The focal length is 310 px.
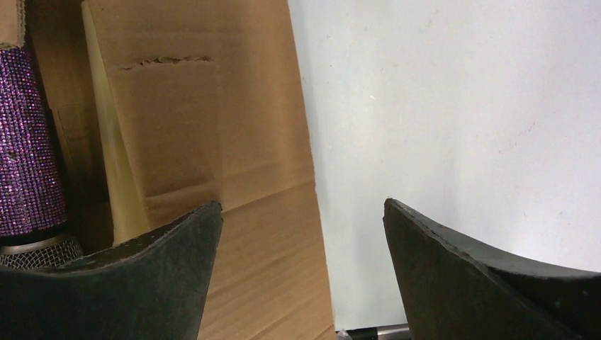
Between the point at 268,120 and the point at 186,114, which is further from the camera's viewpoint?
the point at 268,120

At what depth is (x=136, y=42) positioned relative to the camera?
0.408 feet

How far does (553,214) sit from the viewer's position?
0.283m

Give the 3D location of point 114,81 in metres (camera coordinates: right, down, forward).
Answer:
(-0.075, -0.036, 0.120)

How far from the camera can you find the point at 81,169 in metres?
0.237

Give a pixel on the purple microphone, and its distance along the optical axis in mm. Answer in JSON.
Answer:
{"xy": [24, 142], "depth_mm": 201}

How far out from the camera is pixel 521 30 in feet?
0.810

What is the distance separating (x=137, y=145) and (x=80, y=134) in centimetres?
14.9

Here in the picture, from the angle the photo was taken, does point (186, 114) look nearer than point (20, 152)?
Yes

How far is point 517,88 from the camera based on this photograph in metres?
0.256

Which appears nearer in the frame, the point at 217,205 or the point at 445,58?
the point at 217,205

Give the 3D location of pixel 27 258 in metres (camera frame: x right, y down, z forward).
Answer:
(-0.186, 0.059, 0.204)

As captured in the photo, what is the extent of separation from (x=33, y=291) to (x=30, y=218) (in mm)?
212

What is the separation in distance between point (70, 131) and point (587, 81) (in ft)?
1.396

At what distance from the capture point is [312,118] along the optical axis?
0.820 feet

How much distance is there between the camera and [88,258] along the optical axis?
0.080 metres

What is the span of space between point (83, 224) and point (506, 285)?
0.279 meters

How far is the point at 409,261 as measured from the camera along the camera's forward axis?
114 millimetres
